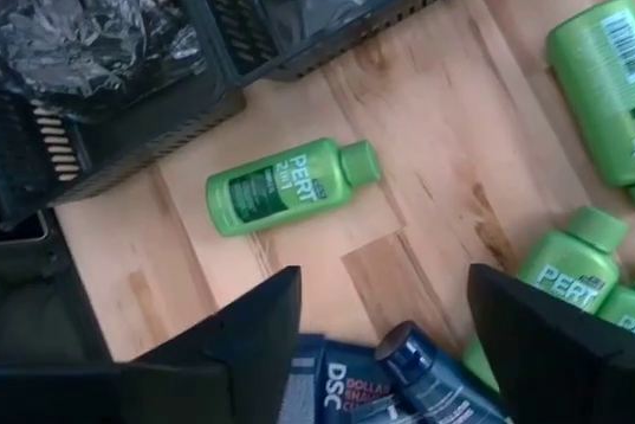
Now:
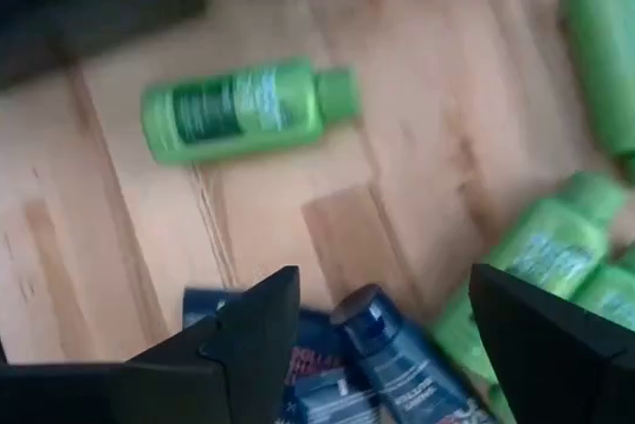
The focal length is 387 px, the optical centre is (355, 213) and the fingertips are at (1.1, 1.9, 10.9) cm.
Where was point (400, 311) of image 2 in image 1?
[434, 343]
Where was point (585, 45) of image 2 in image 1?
[572, 90]
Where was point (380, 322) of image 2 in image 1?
[416, 354]
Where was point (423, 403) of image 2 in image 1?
[464, 423]
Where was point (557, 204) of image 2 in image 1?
[564, 237]
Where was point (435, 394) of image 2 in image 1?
[474, 415]
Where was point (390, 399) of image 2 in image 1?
[436, 421]
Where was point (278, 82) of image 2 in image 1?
[308, 162]
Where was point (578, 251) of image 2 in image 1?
[591, 279]
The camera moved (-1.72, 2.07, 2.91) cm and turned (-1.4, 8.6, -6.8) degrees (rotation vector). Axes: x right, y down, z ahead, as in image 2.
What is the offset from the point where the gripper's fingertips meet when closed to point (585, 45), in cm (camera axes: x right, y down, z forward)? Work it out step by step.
In image 1: (572, 90)
Lens distortion: small
Without the rotation = (572, 90) rotated by (1.4, -8.6, 6.8) degrees = (515, 110)
Parallax in x = 515 - 585 = -70 px
Pixels from centre = 515 - 355 = 160 px
Depth = (focal length * move right - pixels from centre * move ahead) / parallax = (387 * (-1.72) - 160 * 2.91) / (-70) = (-665.64 - 465.6) / (-70) = -1131.24 / (-70) = 16.2 cm
Right of the camera ≈ 9.8 cm
Down from the camera ≈ -7.1 cm
From the fingertips = (right, down, depth) - fingertips = (9.8, -7.1, 16.2) - (1.1, 1.9, 10.9) = (8.7, -9.0, 5.3) cm
Would closing now pinch that exact spot? no
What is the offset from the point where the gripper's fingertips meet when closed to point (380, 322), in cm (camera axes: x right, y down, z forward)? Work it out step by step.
In image 1: (416, 354)
Lens distortion: small
Without the rotation = (416, 354) rotated by (1.4, -8.6, 6.8) degrees = (341, 345)
Parallax in x = 341 - 380 = -39 px
Pixels from centre = 341 - 355 = -14 px
Depth = (focal length * move right - pixels from centre * move ahead) / parallax = (387 * (-1.72) - (-14) * 2.91) / (-39) = (-665.64 - (-40.74)) / (-39) = -624.9 / (-39) = 16.0 cm
Right of the camera = (x - centre x) * depth / focal length = (380 - 355) * 16.0 / 387 = 1.0 cm
Down from the camera = (y - centre y) * depth / focal length = (322 - 213) * 16.0 / 387 = 4.5 cm
From the fingertips = (right, down, depth) - fingertips = (1.0, 4.5, 16.0) - (1.1, 1.9, 10.9) = (-0.1, 2.6, 5.1) cm
Would closing now pinch that exact spot? no
